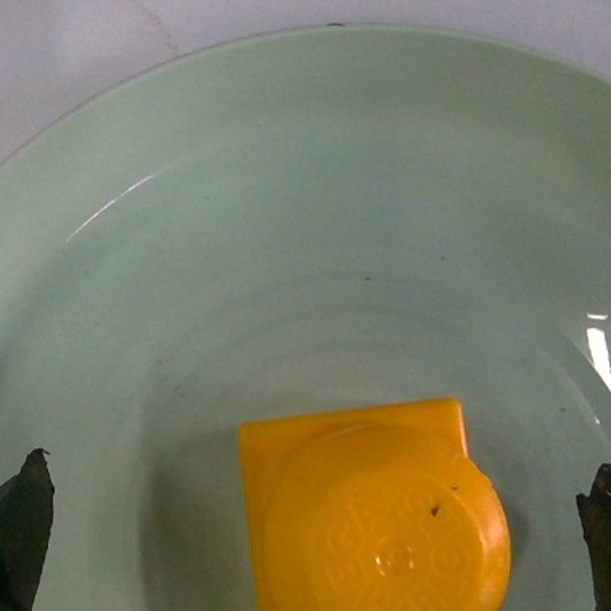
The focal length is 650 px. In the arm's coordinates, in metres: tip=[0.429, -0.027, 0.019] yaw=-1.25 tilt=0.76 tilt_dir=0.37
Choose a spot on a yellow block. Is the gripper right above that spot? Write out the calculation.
Yellow block: at (378, 533)
Going straight down, the gripper lands at: (311, 502)
Gap right in the image ≈ 0.006 m
Gap up in the image ≈ -0.004 m
Image right, in the arm's axes = (cos(yaw), sin(yaw)) = (cos(-1.25), sin(-1.25)) = (0.315, -0.949)
Image up, in the arm's axes = (-sin(yaw), cos(yaw)) = (0.949, 0.315)
Move = gap right × image right + gap up × image up = 0.006 × (0.315, -0.949) + (-0.004) × (0.949, 0.315) = (-0.002, -0.007) m
New position = tip + move = (0.429, -0.027) + (-0.002, -0.007) = (0.427, -0.034) m
Length of the move = √((-0.002)² + (-0.007)²) = 0.007 m
Lined up (within 0.02 m)? 0.007 < 0.02, so yes
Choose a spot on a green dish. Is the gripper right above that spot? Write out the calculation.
Green dish: at (317, 219)
Going straight down, the gripper lands at: (311, 502)
Gap right in the image ≈ 0.003 m
Gap up in the image ≈ 0.053 m
Image right, in the arm's axes = (cos(yaw), sin(yaw)) = (cos(-1.25), sin(-1.25)) = (0.315, -0.949)
Image up, in the arm's axes = (-sin(yaw), cos(yaw)) = (0.949, 0.315)
Move = gap right × image right + gap up × image up = 0.003 × (0.315, -0.949) + 0.053 × (0.949, 0.315) = (0.051, 0.014) m
New position = tip + move = (0.429, -0.027) + (0.051, 0.014) = (0.480, -0.013) m
Length of the move = √(0.051² + 0.014²) = 0.053 m
Lined up (within 0.02 m)? 0.053 ≥ 0.02, so no
